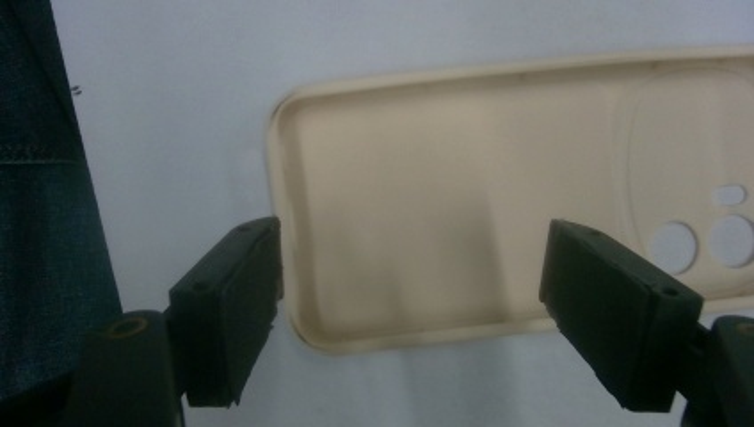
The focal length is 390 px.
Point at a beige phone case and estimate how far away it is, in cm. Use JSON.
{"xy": [445, 194], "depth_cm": 12.8}
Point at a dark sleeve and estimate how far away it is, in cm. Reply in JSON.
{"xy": [34, 178], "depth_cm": 17.2}
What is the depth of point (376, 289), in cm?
12.8
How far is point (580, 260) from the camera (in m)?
0.079
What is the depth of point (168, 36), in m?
0.122
